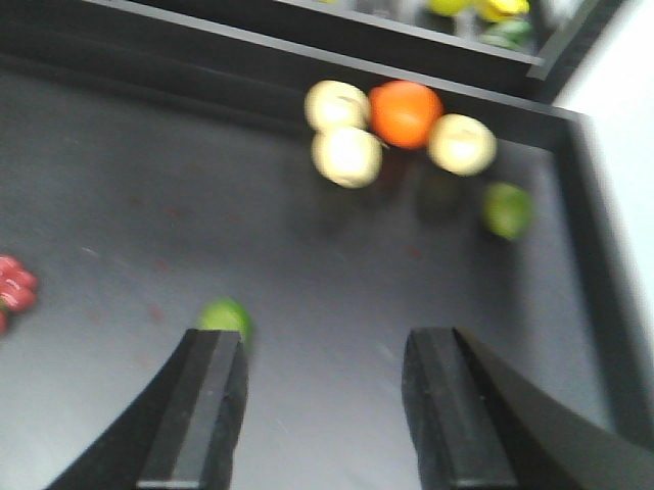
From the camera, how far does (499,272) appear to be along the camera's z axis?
0.682m

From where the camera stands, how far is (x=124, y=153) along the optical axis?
690 mm

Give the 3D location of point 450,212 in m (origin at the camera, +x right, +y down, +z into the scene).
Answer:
(0.180, -0.022, 0.728)

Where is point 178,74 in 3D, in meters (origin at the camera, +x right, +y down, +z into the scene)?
(-0.230, -0.243, 0.796)

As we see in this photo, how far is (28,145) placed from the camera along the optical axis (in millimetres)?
669

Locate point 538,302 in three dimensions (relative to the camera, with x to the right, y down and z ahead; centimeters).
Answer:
(27.8, 9.8, 66.3)

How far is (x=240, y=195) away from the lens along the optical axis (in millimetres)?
684

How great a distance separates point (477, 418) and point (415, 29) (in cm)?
85.9

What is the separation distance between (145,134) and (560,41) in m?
0.622

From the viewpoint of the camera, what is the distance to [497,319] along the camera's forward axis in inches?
25.13

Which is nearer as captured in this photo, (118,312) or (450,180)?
(118,312)

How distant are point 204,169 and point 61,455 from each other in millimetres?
378

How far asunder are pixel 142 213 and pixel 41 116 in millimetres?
217

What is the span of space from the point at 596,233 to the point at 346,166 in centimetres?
35.0

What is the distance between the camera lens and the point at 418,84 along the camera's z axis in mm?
776

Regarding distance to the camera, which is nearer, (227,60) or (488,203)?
(488,203)

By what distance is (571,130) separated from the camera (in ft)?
2.619

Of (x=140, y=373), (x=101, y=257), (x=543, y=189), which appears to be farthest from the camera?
(x=543, y=189)

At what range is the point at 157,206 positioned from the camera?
65.0 cm

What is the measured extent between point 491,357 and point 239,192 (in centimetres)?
60.9

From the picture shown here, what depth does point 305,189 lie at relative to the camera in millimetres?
708

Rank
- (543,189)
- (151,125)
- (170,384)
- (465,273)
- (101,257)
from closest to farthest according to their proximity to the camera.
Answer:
(170,384) < (101,257) < (465,273) < (151,125) < (543,189)

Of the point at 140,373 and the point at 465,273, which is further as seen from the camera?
the point at 465,273
